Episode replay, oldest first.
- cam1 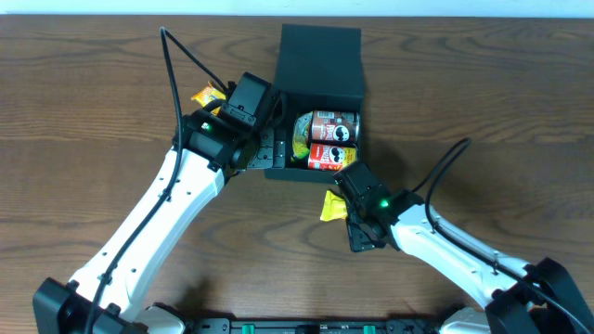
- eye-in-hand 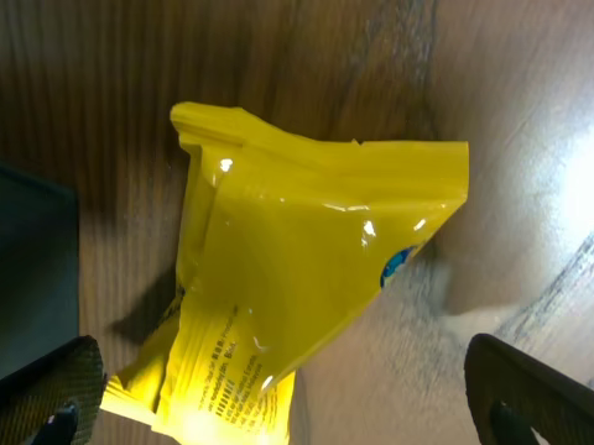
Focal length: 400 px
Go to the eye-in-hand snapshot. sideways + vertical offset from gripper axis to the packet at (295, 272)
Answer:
right: 0.3 cm, up: 2.9 cm
